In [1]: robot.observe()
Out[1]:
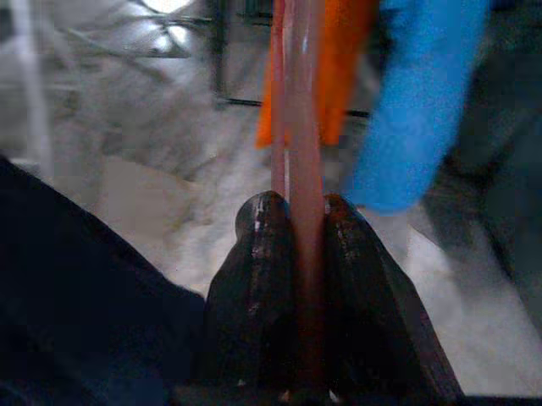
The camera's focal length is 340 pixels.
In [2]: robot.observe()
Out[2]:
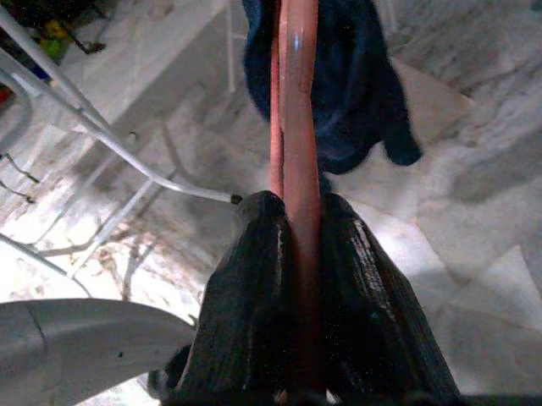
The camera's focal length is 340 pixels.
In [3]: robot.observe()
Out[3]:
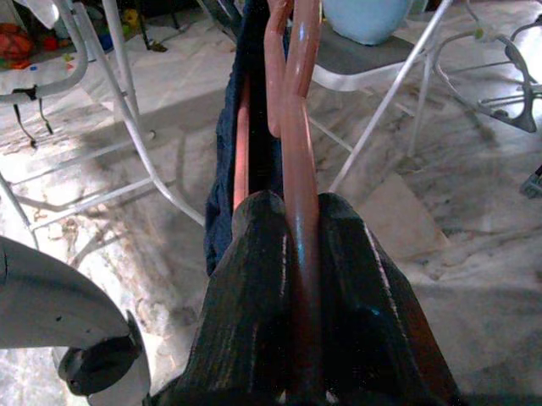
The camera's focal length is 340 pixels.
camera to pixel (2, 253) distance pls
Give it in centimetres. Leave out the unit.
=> 29.7
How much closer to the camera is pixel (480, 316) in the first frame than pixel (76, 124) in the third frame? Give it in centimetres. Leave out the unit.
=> 59.4
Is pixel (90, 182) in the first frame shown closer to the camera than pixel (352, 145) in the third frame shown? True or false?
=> true
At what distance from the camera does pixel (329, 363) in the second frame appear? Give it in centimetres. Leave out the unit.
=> 6.4
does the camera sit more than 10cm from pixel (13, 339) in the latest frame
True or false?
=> true
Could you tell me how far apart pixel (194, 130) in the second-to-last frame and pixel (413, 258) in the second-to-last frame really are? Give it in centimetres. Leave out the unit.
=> 81.3
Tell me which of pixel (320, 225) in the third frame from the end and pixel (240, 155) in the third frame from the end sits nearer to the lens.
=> pixel (320, 225) in the third frame from the end
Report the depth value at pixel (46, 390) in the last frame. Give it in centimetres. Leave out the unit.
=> 74.7
